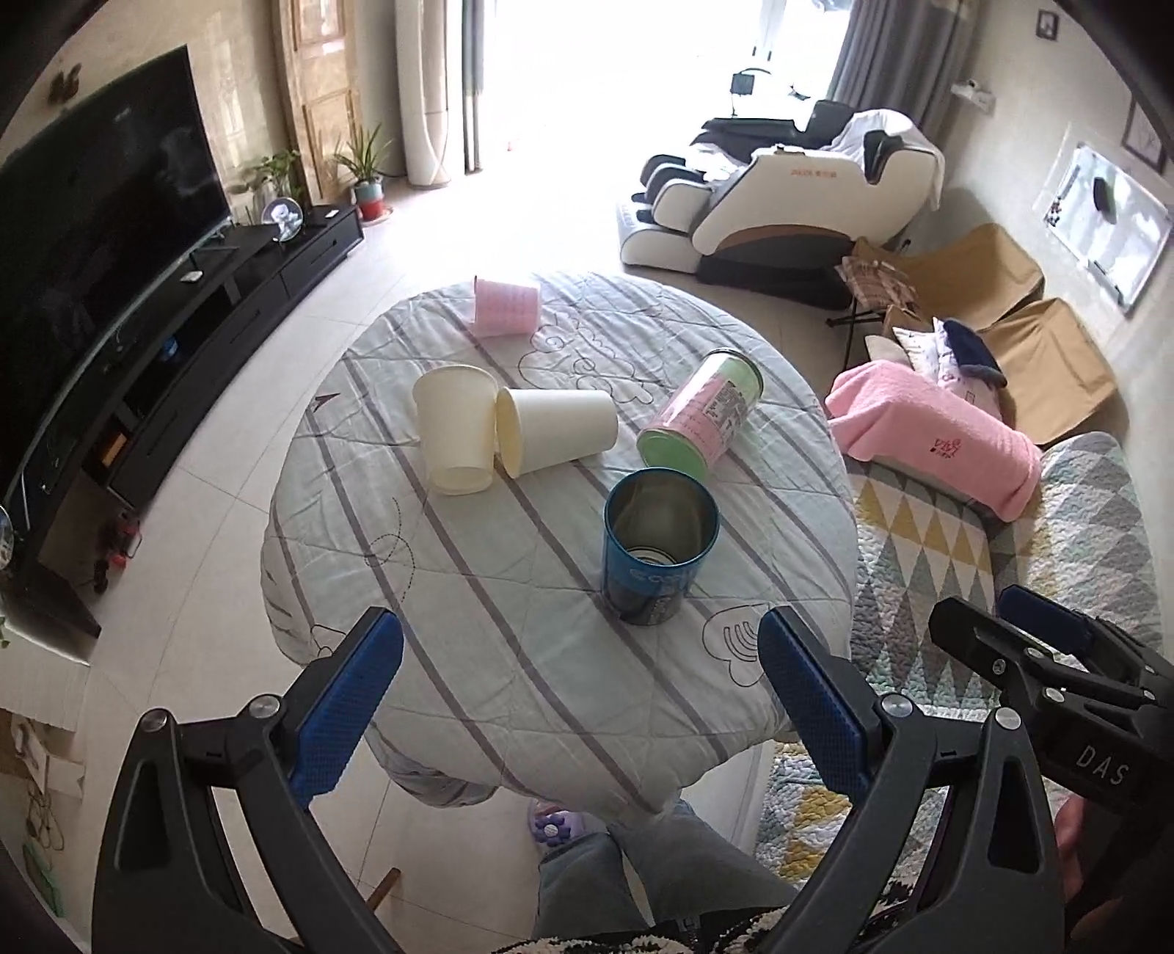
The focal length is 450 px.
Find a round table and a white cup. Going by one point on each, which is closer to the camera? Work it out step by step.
Round table: pixel (513, 661), depth ≈ 30.0 cm
White cup: pixel (555, 431), depth ≈ 34.3 cm
Compare the depths: 30.0 < 34.3
Closer: round table
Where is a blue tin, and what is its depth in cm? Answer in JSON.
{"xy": [658, 546], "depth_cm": 30.5}
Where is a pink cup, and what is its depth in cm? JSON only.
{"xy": [505, 307], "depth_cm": 42.7}
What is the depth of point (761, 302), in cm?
177.3
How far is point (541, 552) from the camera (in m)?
0.346
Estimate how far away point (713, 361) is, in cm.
39.5
